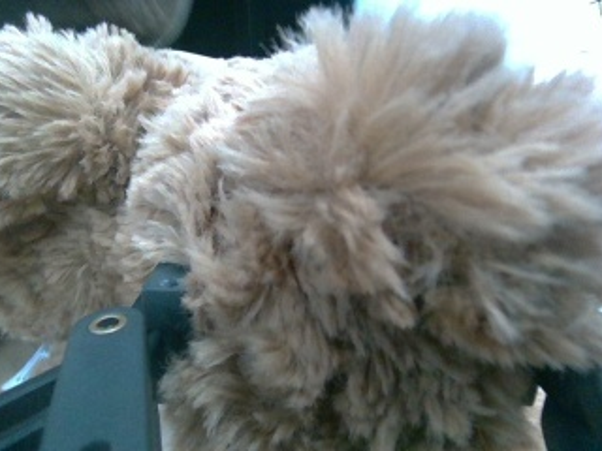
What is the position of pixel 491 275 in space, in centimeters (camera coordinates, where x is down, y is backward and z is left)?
(0.8, -6.6, -3.1)

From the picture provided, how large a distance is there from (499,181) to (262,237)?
4.0 centimetres

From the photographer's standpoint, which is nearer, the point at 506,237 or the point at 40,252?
the point at 506,237

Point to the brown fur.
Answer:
[386, 245]

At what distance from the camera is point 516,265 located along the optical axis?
0.066 meters

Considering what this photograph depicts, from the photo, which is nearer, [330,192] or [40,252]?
[330,192]

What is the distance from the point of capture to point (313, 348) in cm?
6.9

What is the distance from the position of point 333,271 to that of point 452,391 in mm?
28

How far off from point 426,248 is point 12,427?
0.245ft

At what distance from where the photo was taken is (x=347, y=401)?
68 millimetres

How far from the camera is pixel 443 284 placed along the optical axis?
0.068m

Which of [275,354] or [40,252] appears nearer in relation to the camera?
[275,354]

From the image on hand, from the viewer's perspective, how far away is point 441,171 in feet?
0.223

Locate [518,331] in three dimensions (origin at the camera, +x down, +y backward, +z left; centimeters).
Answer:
(1.7, -6.4, -3.4)

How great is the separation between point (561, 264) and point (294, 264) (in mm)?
43

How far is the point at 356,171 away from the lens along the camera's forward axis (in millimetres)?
71

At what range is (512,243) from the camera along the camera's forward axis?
0.215 feet

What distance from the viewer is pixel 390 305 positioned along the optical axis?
6.7 cm
